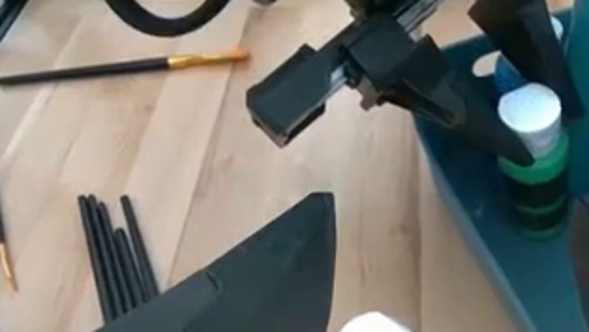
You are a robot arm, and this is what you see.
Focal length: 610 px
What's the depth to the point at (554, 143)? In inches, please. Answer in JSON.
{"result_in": 10.1}

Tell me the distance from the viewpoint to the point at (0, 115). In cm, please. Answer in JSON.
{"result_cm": 46.4}

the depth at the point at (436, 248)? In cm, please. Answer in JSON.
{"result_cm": 32.8}

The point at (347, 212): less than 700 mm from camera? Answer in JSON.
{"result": true}

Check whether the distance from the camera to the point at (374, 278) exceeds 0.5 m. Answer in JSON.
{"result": false}

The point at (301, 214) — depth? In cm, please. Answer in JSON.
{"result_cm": 9.6}

